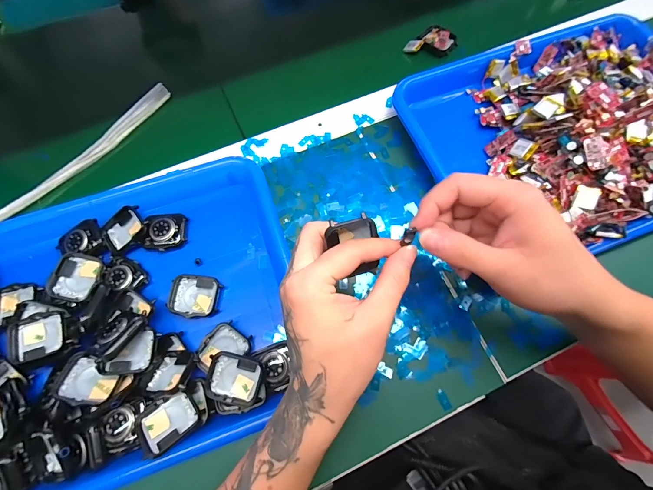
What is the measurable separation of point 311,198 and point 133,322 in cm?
20.1

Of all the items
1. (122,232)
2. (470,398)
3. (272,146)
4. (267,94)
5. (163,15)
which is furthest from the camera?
(267,94)

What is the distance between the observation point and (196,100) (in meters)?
1.001

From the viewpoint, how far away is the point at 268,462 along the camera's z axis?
19.3 cm

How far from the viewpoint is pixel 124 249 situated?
31.5cm

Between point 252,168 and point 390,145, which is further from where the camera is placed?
point 390,145

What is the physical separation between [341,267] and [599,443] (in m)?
1.137

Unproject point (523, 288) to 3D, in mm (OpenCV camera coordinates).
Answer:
(122, 27, 197)

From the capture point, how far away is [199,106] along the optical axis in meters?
1.007

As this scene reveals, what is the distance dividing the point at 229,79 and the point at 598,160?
101.7 centimetres

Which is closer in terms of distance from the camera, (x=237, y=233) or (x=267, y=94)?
(x=237, y=233)

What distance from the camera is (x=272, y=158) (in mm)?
359

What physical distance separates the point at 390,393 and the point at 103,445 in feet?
0.759

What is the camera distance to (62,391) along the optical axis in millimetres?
248

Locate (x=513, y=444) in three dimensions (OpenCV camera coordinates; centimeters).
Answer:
(21.1, 22.4, 35.7)

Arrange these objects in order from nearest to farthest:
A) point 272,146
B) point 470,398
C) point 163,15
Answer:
point 470,398
point 272,146
point 163,15

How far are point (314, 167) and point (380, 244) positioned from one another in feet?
0.568

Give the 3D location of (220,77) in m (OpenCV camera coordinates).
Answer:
(-0.336, -0.528, 1.005)

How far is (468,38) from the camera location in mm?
1223

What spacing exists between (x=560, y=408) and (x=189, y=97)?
3.756 feet

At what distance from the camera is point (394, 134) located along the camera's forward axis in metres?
0.370

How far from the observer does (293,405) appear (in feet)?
0.656

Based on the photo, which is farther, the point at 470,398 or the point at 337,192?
the point at 337,192
